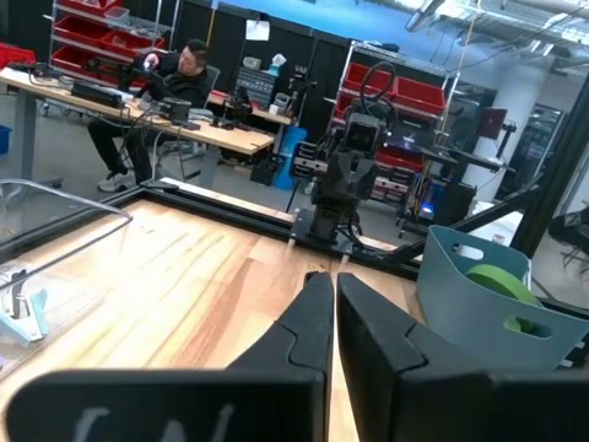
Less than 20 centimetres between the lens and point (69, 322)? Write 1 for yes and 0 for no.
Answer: 0
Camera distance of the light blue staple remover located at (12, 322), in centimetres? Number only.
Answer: 35.3
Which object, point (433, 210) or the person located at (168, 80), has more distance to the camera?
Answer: point (433, 210)
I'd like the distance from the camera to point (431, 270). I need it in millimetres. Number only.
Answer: 633
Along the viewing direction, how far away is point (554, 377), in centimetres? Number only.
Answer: 3.5
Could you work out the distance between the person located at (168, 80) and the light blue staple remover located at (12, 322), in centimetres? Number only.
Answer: 275.7
